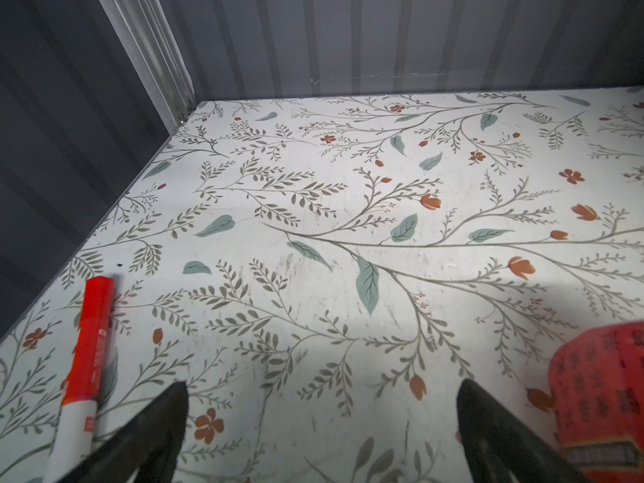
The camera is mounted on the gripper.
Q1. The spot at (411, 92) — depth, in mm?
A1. 374

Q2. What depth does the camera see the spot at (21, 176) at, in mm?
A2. 245

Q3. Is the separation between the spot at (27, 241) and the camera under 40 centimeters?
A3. yes

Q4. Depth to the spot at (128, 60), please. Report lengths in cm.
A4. 34.7

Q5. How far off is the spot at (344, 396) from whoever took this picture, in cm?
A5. 13.9

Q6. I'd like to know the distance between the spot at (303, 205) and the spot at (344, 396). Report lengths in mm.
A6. 138

